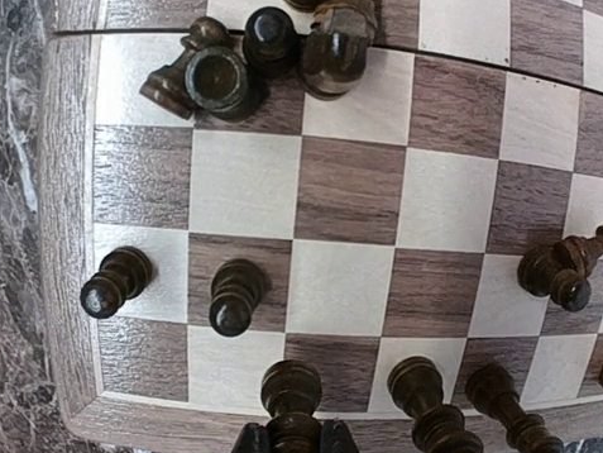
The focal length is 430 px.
<question>If I'm looking through this camera, how far away is pixel x=502, y=90, in centimeters? Answer in JSON.</question>
<answer>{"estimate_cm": 11.9}</answer>
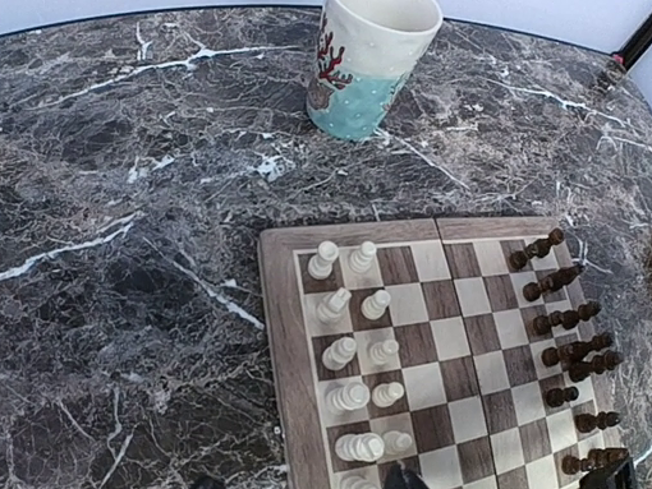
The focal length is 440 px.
<question>If I'm looking through this camera, how far away is pixel x=589, y=203, in centimeters? Answer in JSON.</question>
<answer>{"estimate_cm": 45.3}</answer>
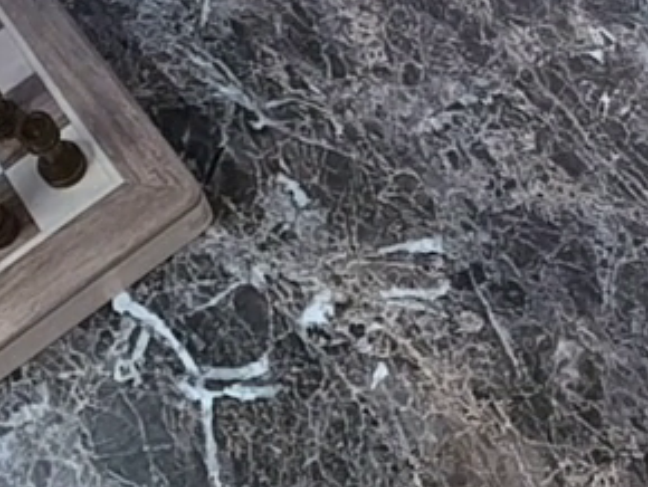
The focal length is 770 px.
<question>If I'm looking through this camera, how far away is pixel x=211, y=63, in centimeters? Answer in JSON.</question>
<answer>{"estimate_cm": 30.2}</answer>
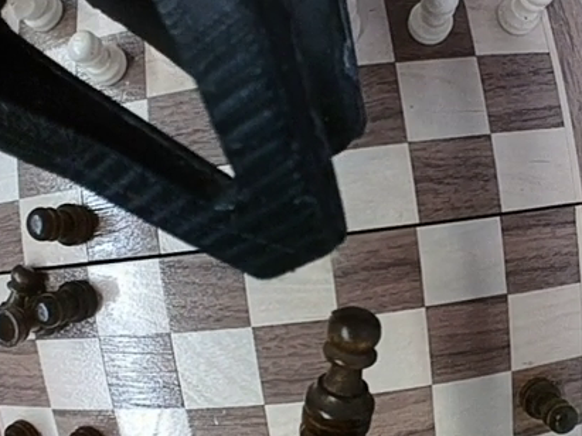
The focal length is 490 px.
<question>If I'm looking through this camera, how far away is pixel x=71, y=64, in centimeters? Answer in JSON.</question>
<answer>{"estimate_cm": 17.7}</answer>
